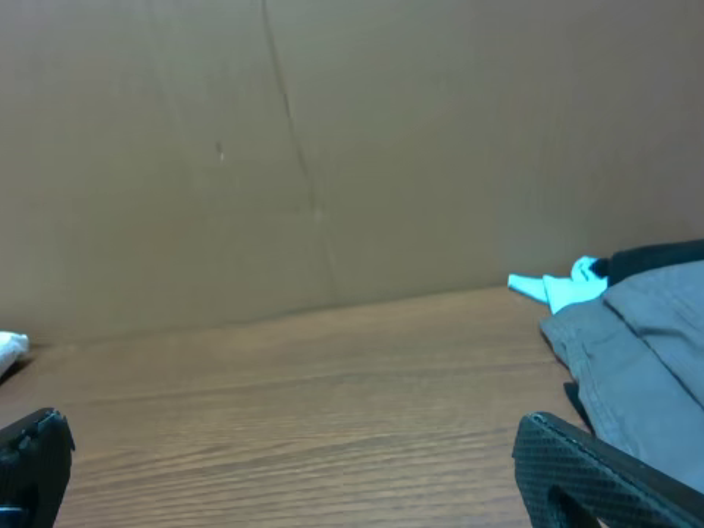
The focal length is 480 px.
Input: does the tool need to go right to center on the pale grey cloth at [659, 345]
(yes/no)
Output: yes
Input: Given the gripper's current pointing direction, how far ahead of the fingertips is the pale grey cloth at [659, 345]? A rough figure will do.
Output: 0.27 m
